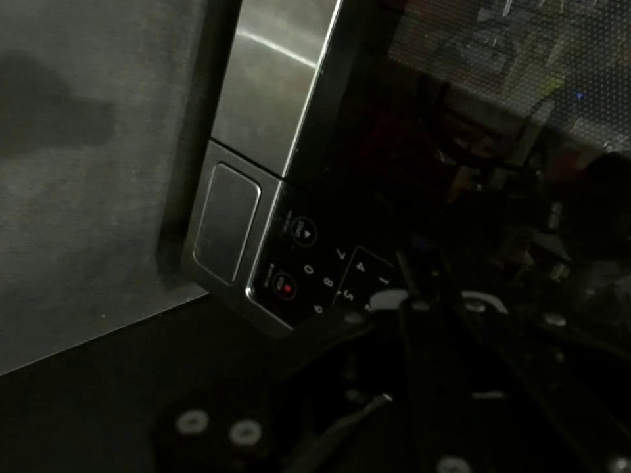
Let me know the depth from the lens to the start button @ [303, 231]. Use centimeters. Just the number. 27.6
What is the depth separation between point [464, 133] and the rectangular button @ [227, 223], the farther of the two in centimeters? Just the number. 8.6
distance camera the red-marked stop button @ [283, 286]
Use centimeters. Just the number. 29.2
